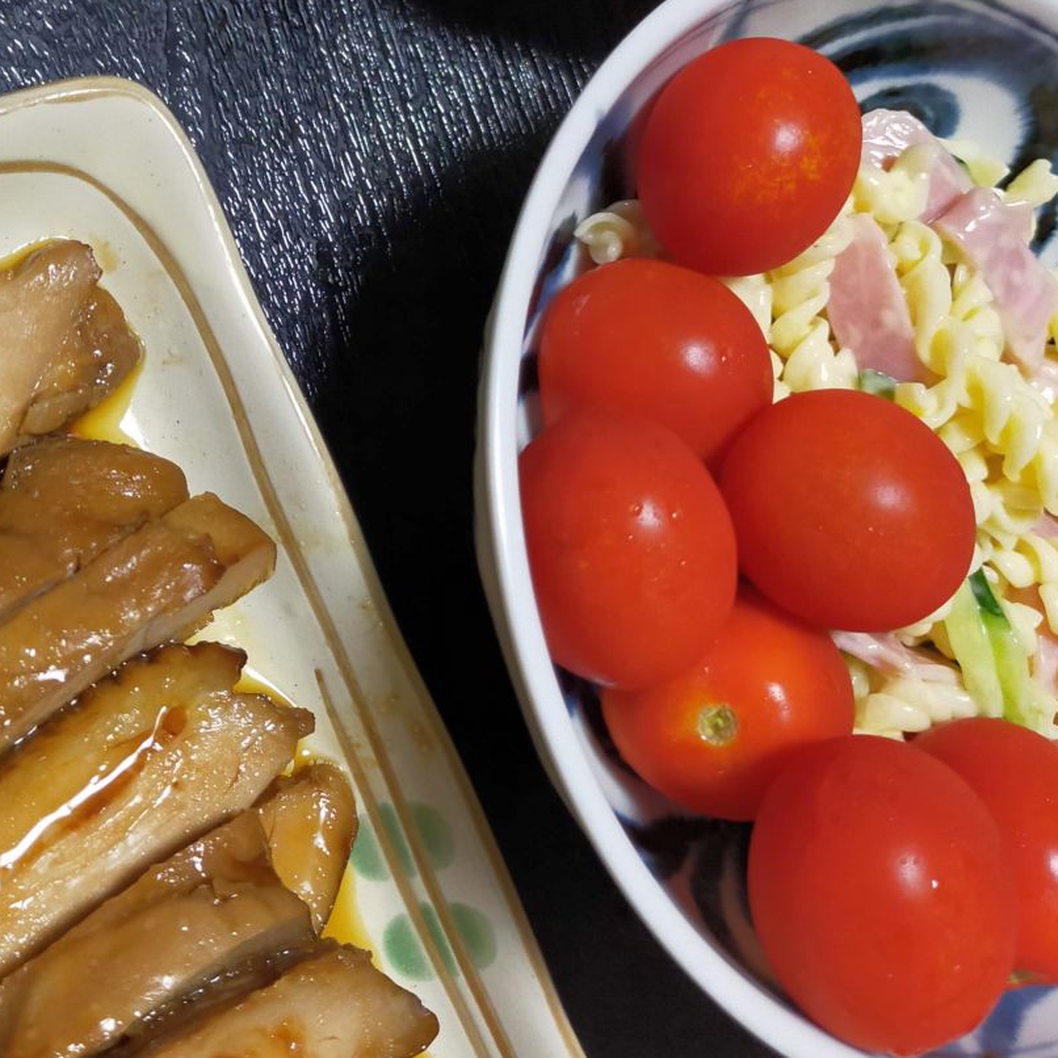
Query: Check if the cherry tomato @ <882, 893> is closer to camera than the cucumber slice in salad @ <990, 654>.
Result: yes
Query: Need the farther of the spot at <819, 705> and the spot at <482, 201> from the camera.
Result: Looking at the spot at <819, 705> and the spot at <482, 201>, the one further back is the spot at <482, 201>.
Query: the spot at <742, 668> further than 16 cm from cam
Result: yes
